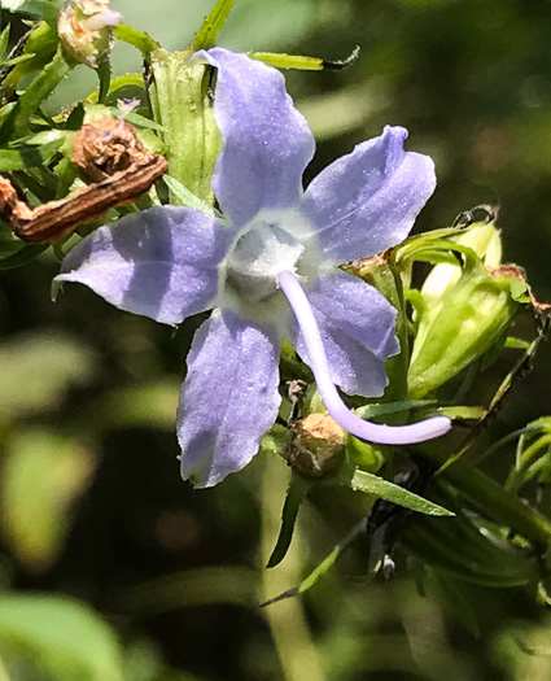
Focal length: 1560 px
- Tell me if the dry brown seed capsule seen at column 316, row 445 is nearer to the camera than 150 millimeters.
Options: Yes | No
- Yes
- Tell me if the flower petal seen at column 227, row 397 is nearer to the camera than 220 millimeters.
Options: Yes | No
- Yes
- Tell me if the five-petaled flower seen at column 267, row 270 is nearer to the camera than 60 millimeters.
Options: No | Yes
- No
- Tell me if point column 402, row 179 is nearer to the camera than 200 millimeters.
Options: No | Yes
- Yes
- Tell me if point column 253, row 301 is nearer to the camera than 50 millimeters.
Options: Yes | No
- No
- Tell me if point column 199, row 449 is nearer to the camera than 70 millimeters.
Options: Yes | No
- No
